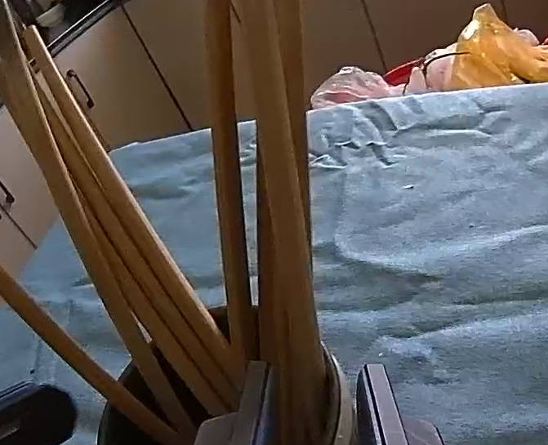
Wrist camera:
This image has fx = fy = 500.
<question>how far away is the spot at column 405, row 46 from the camera in this shot
(A) 0.702 m
(B) 0.379 m
(C) 1.301 m
(D) 0.205 m</question>
<answer>C</answer>
<question>how far away is the spot at column 433, row 300 from the camera in this shot
(A) 0.146 m
(B) 0.257 m</question>
<answer>B</answer>
<question>how far away is the spot at column 82, row 44 from the camera in this shot
(A) 0.739 m
(B) 2.294 m
(C) 1.302 m</question>
<answer>C</answer>
<question>how far away is the spot at column 420, row 287 from the camera in this shot
(A) 0.114 m
(B) 0.266 m
(C) 0.174 m
(D) 0.408 m</question>
<answer>B</answer>
<question>how far away is the spot at column 57, row 93 from the camera in this shot
(A) 0.037 m
(B) 0.076 m
(C) 0.155 m</question>
<answer>C</answer>
<question>how far away is the spot at column 233, row 248 from the camera in this shot
(A) 0.096 m
(B) 0.139 m</question>
<answer>B</answer>
<question>please estimate depth for the spot at column 329, row 411
(A) 0.131 m
(B) 0.076 m</question>
<answer>A</answer>
